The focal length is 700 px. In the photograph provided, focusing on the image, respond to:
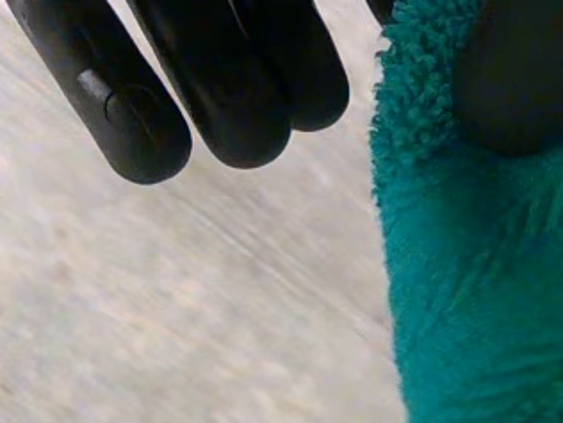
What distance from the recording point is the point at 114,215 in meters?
0.70

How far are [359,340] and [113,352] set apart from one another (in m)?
0.25

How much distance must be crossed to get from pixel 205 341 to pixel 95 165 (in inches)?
8.09

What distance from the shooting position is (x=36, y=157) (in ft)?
2.27

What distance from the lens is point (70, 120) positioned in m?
0.70

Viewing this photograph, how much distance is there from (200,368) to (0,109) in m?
0.32

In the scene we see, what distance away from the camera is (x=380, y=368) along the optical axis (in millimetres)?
736

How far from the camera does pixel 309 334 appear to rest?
2.374 ft

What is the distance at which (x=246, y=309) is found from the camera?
71.4cm

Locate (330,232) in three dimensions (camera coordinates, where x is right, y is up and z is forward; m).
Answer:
(0.053, -0.022, 0.745)

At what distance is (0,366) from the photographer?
661 mm

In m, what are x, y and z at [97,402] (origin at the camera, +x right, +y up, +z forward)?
(-0.171, -0.177, 0.673)

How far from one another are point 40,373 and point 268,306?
0.22m

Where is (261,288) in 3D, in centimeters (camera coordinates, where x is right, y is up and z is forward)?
(-2.0, -7.7, 72.0)

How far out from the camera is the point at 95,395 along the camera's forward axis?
0.67 m

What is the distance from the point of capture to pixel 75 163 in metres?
0.70
